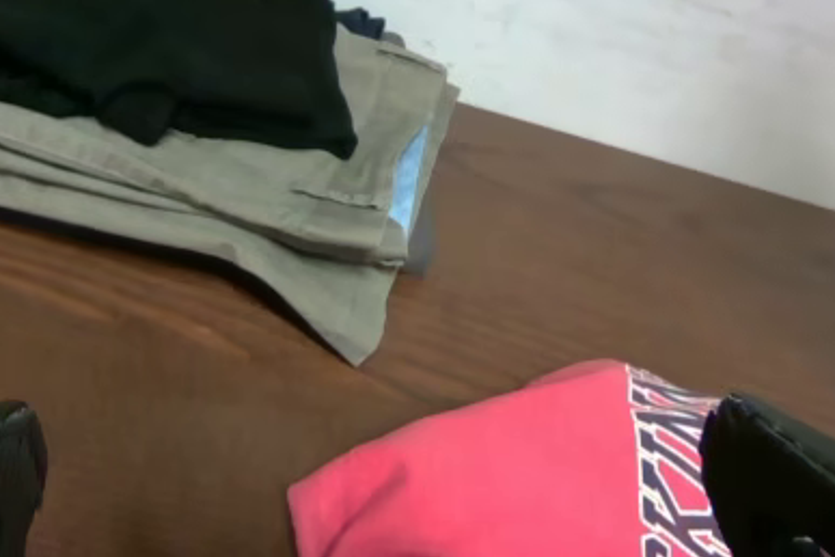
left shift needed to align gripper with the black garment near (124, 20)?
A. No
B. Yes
B
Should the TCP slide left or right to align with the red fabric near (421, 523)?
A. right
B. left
A
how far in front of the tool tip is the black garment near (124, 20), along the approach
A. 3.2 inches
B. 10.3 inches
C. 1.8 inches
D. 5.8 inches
B
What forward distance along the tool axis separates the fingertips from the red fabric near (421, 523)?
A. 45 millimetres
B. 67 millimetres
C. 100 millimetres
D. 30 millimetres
C
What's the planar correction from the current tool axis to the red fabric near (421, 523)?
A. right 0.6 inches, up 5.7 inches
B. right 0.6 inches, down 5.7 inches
B
